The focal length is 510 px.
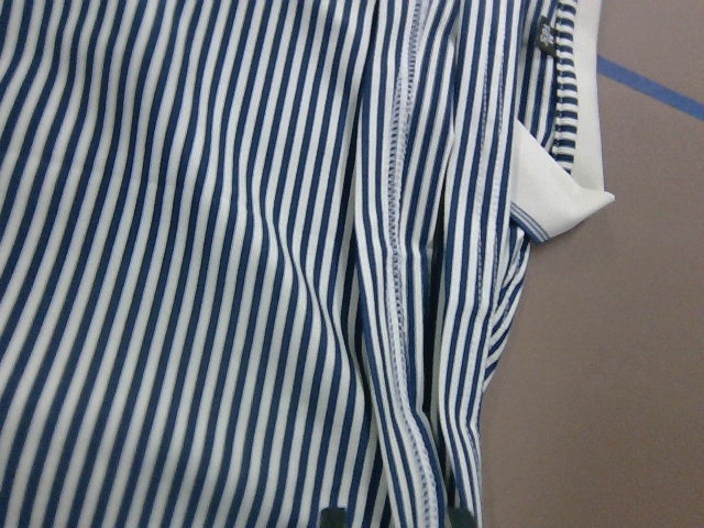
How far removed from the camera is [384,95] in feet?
0.66

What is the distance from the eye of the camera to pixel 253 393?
0.17m

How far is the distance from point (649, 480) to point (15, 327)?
0.25m

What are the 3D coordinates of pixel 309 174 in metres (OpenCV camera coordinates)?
(-0.017, -0.034, 0.195)

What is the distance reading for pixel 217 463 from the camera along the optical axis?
0.17 m

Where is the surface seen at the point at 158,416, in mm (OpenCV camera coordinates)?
(-62, 49, 162)

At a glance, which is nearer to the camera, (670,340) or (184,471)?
(184,471)

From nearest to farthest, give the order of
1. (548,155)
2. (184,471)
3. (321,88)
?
(184,471) < (321,88) < (548,155)

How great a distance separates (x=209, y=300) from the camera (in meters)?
0.17

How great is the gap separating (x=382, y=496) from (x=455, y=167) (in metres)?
0.13

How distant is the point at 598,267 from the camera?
233 mm

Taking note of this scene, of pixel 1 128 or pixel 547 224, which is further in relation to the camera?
pixel 547 224

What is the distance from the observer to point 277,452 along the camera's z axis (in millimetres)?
171

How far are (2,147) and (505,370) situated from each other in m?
0.20

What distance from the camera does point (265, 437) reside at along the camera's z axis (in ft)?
0.56

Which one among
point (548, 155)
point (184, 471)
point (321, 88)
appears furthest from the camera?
point (548, 155)

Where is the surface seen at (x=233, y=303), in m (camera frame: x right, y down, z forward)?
(-0.041, 0.014, 0.174)

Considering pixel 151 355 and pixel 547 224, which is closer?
pixel 151 355

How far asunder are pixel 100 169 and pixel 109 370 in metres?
0.07

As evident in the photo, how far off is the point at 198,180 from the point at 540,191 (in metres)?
0.14

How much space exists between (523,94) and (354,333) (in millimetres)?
138

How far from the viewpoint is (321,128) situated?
19.8cm

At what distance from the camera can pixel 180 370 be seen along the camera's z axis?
0.17 metres
